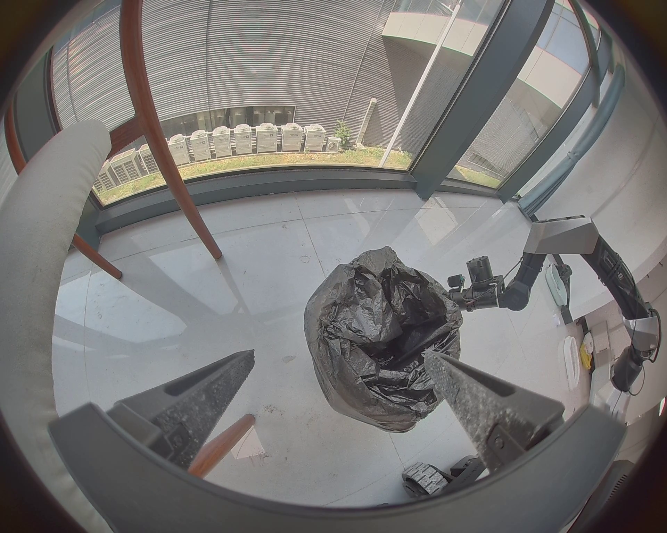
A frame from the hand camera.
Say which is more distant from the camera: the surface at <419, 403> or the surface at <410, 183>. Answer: the surface at <410, 183>
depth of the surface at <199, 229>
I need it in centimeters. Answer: about 33.0 cm
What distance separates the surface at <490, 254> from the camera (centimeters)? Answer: about 83.9 cm
